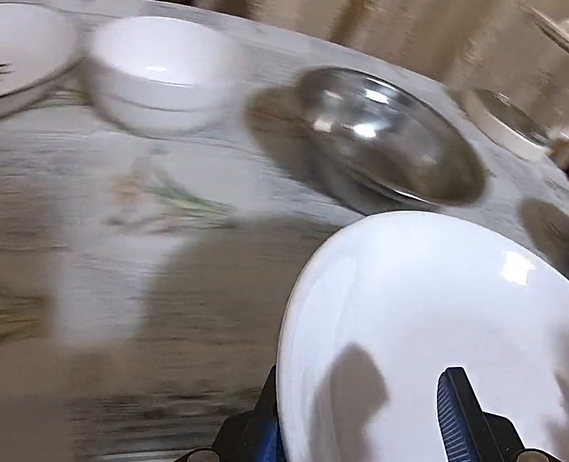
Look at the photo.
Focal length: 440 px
what depth is the spot at (360, 13) at
[A] 705 millimeters [B] 1443 millimeters [C] 2954 millimeters
Answer:
[A] 705 millimeters
camera to the spot at (96, 179) distance pls
[A] 245 millimeters [B] 501 millimeters [C] 120 millimeters
Answer:
[A] 245 millimeters
Which one's nearer, the spot at (397, 15) or the spot at (6, 182)?
[A] the spot at (397, 15) [B] the spot at (6, 182)
Answer:
[B] the spot at (6, 182)
For this image, determine the depth of the spot at (452, 294).
[A] 77 millimeters [B] 17 millimeters [C] 36 millimeters [D] 167 millimeters
Answer:
[D] 167 millimeters
which one closer to camera, the spot at (194, 1) or the spot at (429, 294)?
[A] the spot at (429, 294) [B] the spot at (194, 1)
Answer:
[A] the spot at (429, 294)
